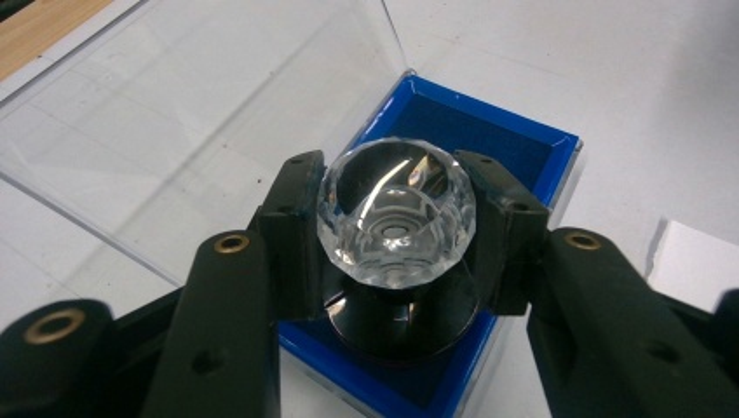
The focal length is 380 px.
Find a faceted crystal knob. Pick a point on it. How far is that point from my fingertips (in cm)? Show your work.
Where the fingertips would meet: at (386, 193), depth ~ 10.8 cm
Faceted crystal knob: at (396, 195), depth ~ 8.5 cm
Forward = object depth - fingertip depth = 8.5 - 10.8 = -2.3 cm
Right of the fingertips ~ 0.1 cm
Down from the fingertips ~ 0.2 cm
Straight-line distance = sqrt(forward**2 + right**2 + down**2) = sqrt((-2.3)**2 + 0.1**2 + 0.2**2) = 2.3 cm
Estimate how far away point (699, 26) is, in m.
0.210
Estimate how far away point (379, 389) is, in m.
0.119
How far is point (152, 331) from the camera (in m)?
0.069
